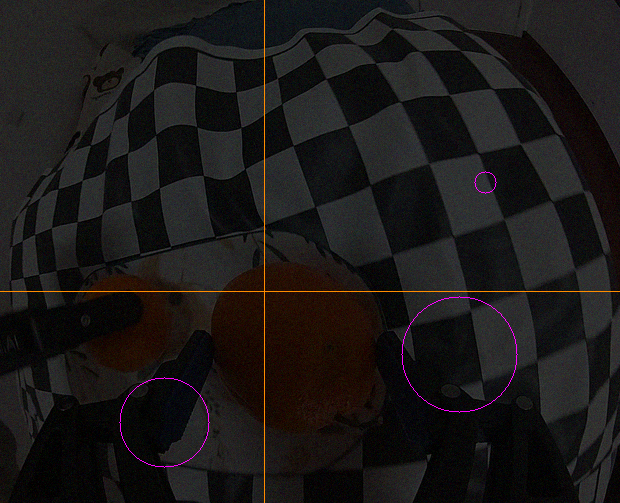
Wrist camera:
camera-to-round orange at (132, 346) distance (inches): 5.0
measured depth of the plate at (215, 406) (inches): 6.8
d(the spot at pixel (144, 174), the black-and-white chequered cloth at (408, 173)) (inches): 7.6
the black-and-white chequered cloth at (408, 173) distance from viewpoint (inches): 6.2
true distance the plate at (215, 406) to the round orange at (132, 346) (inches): 3.3
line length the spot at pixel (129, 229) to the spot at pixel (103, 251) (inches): 1.7
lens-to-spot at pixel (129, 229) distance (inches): 7.6
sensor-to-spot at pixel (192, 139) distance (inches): 7.2
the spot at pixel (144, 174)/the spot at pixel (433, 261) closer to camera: spot at pixel (433, 261)
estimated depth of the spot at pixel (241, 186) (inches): 7.6
